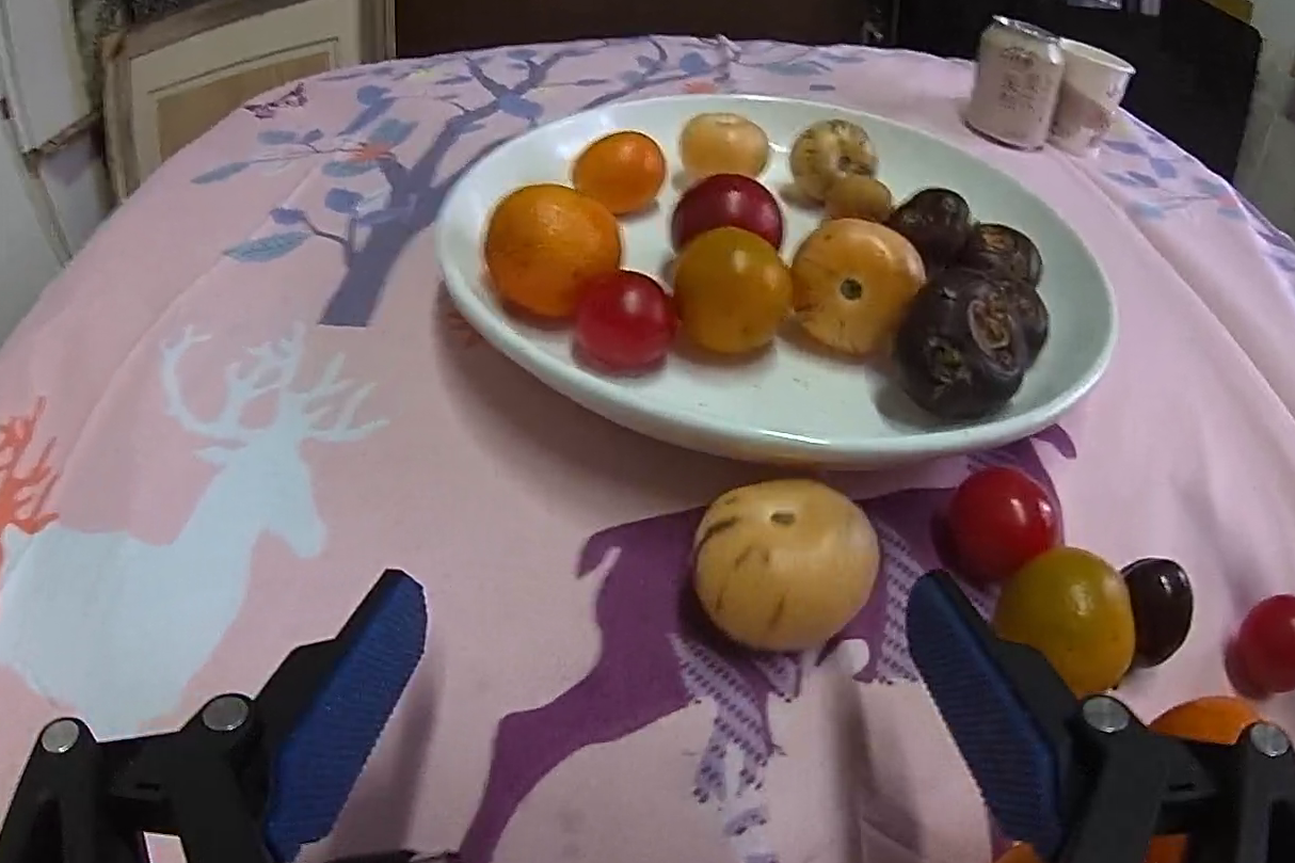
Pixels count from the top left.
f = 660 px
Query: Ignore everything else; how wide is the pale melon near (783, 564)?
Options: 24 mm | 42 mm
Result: 42 mm
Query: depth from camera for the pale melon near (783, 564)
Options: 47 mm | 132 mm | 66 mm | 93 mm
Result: 132 mm
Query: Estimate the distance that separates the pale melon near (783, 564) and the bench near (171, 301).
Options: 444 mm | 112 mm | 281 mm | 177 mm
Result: 281 mm
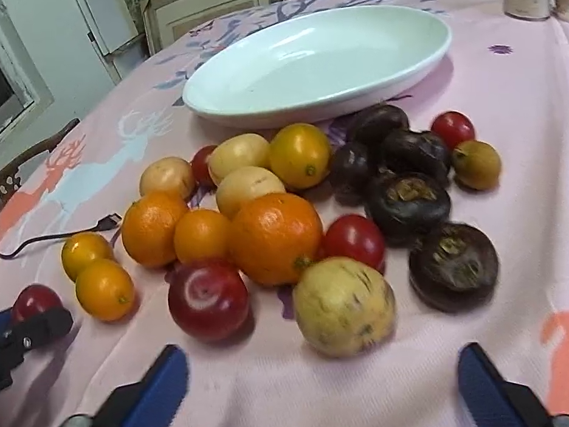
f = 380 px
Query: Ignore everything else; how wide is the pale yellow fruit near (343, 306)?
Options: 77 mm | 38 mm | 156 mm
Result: 38 mm
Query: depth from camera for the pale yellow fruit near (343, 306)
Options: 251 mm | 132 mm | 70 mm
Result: 132 mm
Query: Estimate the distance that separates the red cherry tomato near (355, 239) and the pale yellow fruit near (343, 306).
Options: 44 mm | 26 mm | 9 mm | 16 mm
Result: 44 mm
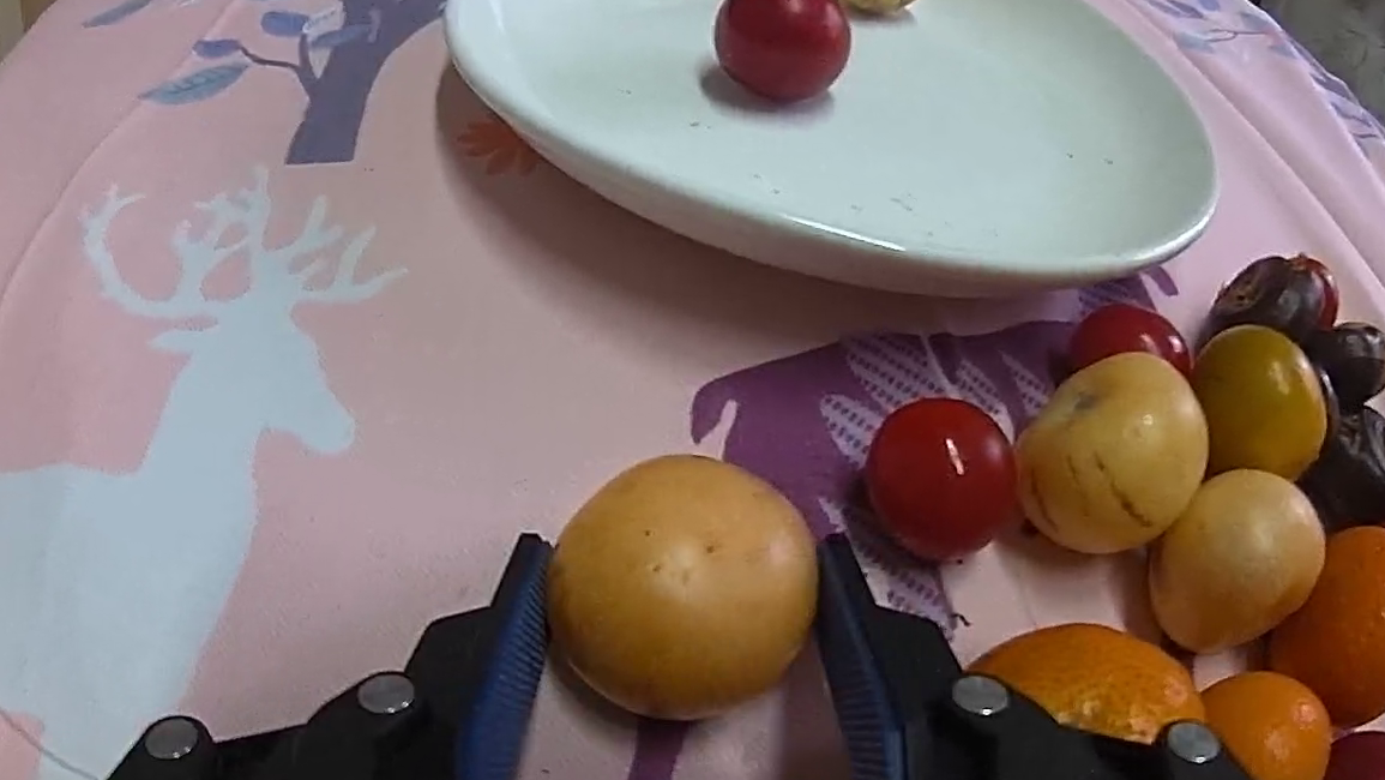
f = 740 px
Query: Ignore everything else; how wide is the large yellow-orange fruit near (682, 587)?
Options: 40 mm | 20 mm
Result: 40 mm
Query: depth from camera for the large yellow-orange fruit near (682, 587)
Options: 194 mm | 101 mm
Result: 101 mm
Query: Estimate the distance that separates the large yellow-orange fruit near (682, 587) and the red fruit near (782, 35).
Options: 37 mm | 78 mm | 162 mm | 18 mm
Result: 162 mm
